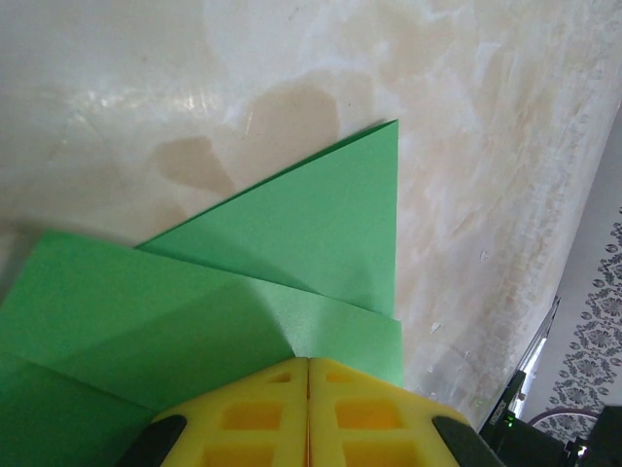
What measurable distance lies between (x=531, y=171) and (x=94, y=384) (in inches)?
9.39

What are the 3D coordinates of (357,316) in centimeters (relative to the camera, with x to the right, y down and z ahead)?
(1.4, 2.1, 10.2)

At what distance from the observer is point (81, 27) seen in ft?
0.136

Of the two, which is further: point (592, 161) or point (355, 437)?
point (592, 161)

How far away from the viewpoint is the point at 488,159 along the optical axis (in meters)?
0.156

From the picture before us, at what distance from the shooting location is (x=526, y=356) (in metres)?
0.505

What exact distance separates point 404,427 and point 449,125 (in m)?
0.092

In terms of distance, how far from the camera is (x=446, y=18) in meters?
0.099

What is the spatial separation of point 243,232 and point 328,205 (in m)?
0.023

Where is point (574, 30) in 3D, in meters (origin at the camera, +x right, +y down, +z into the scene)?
(0.144, -0.110, 0.202)

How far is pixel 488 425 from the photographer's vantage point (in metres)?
0.402

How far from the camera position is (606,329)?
1.941 ft

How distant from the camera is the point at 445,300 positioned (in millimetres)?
168

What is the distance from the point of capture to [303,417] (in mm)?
65

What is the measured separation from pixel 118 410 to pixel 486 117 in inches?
5.69

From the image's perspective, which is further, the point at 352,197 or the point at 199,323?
the point at 352,197

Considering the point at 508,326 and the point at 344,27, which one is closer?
the point at 344,27
